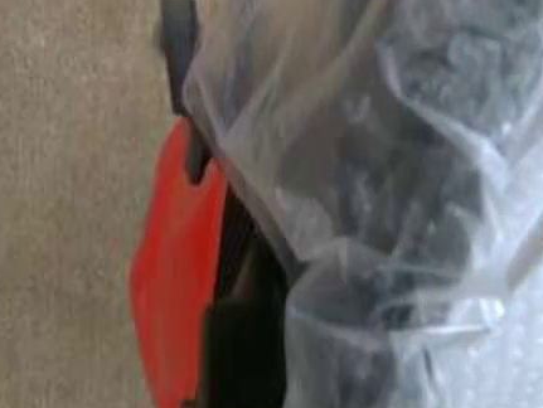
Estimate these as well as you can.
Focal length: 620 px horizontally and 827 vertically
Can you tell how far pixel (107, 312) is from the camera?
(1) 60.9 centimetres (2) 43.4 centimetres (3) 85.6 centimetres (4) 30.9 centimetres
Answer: (2) 43.4 centimetres
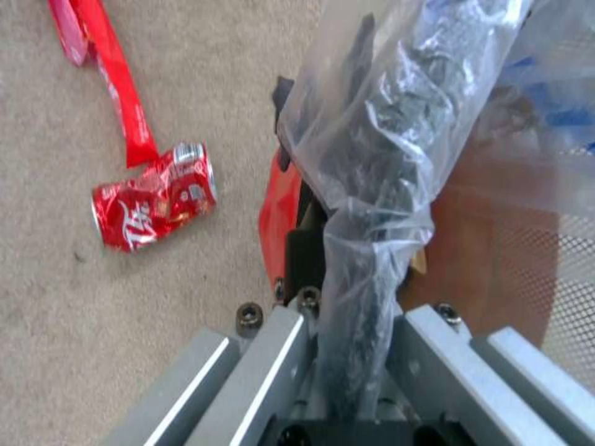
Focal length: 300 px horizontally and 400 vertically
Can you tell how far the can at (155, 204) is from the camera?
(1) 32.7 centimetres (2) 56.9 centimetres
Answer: (1) 32.7 centimetres
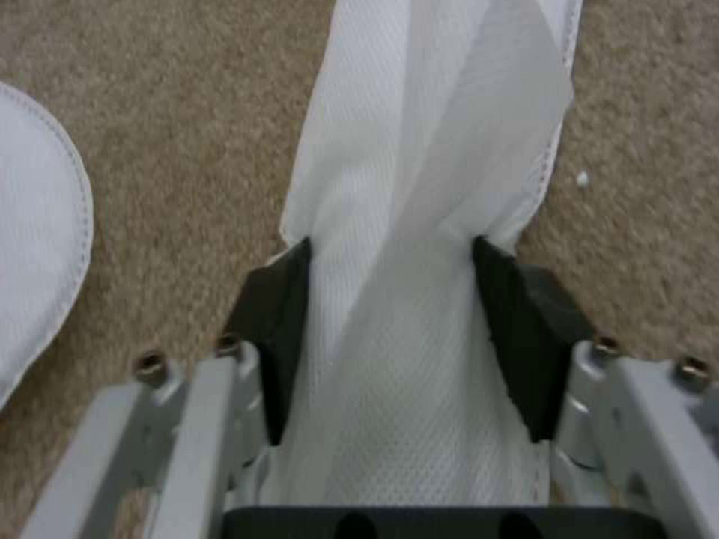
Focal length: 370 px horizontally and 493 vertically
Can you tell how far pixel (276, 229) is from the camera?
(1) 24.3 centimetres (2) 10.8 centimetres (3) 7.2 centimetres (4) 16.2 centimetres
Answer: (4) 16.2 centimetres
